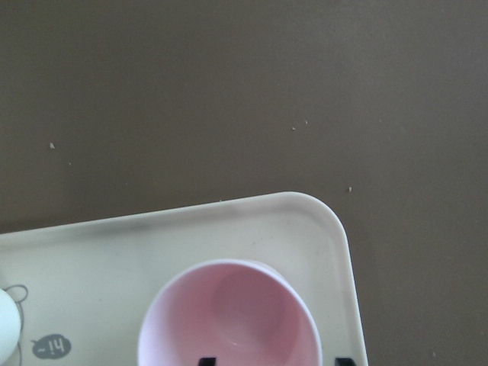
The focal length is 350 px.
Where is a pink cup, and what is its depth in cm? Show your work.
Location: (229, 312)
Edges: (147, 312), (309, 312)
Size in the image = 309 − 147 = 162 px
Physical size ≈ 9.9 cm
Depth = focal length × physical size / size in the image = 350 × 9.9 / 162 = 21.4 cm
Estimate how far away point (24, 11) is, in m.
0.26
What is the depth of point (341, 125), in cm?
22.9
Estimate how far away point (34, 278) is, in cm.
24.2
